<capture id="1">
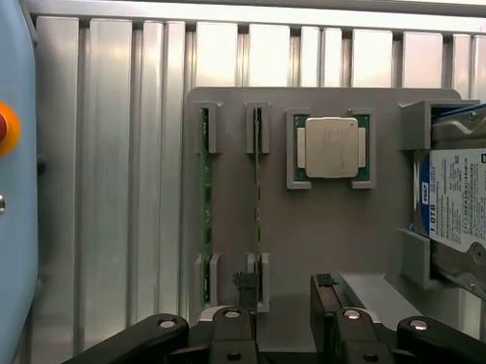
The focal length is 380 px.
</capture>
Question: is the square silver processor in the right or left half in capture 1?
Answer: Right

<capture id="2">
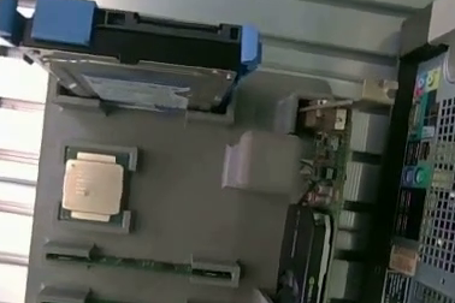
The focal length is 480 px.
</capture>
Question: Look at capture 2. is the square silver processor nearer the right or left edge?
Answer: Left

